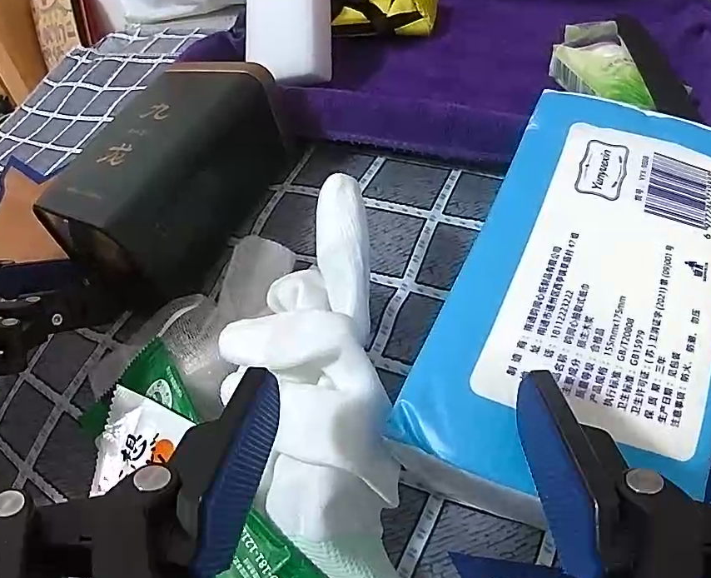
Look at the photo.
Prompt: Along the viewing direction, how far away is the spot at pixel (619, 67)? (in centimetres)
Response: 24 centimetres.

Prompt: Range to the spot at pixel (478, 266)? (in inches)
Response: 6 inches.

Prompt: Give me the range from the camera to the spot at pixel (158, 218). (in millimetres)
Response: 202 millimetres.

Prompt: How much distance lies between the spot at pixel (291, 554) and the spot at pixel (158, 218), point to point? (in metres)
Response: 0.14 metres.

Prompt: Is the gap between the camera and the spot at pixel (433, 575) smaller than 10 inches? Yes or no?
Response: Yes.

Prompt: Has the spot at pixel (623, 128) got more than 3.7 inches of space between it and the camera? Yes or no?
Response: Yes.

